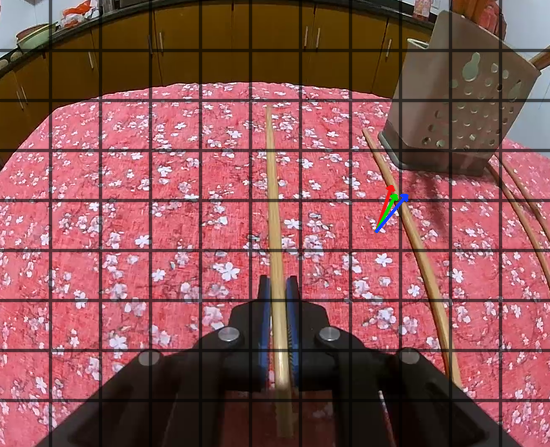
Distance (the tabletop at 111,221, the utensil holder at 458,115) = 27.4 cm
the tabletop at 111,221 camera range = 14.8 cm
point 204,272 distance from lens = 13.2 cm
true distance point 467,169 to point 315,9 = 113.8 cm
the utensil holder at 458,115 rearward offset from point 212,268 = 2.3 cm
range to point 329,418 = 8.9 cm
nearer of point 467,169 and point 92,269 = point 92,269
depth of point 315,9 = 86.8 cm
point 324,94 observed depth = 28.1 cm
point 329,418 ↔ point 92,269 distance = 15.1 cm
